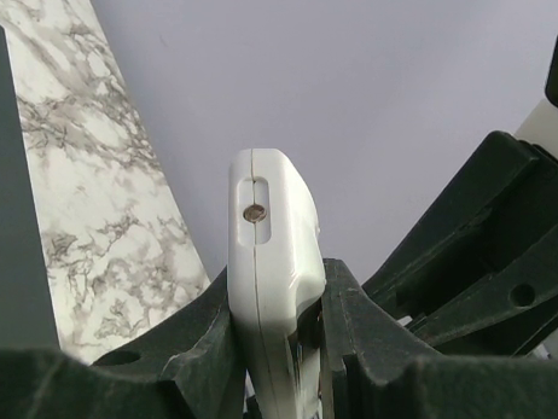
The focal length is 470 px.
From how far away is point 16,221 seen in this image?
0.345 metres

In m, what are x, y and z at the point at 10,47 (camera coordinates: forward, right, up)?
(0.503, -0.276, 0.167)

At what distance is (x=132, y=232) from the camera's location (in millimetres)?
598

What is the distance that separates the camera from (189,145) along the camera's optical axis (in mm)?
793

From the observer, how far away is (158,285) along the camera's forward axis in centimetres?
60.9

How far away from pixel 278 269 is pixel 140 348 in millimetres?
30

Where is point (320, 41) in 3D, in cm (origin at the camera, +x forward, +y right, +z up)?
(74.7, 6.7, 26.7)

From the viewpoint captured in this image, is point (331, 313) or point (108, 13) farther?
point (108, 13)

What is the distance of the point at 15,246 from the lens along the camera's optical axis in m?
0.334

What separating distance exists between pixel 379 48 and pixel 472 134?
7.85 inches

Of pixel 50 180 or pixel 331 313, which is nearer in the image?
pixel 331 313

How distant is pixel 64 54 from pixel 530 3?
0.664 metres

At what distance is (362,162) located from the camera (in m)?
0.759

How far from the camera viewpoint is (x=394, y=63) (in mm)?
733

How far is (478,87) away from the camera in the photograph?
2.348ft

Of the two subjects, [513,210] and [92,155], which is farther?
[92,155]

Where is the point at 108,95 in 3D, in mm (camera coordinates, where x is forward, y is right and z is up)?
(684, -241, 161)

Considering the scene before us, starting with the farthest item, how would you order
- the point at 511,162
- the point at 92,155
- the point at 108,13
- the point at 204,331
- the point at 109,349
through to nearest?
1. the point at 108,13
2. the point at 92,155
3. the point at 109,349
4. the point at 511,162
5. the point at 204,331

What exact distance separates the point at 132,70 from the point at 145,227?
11.90 inches

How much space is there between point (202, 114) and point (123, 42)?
0.567ft

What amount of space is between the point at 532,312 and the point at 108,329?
1.326 feet

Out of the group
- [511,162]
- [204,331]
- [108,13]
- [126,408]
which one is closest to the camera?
[126,408]

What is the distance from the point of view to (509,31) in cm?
69.7
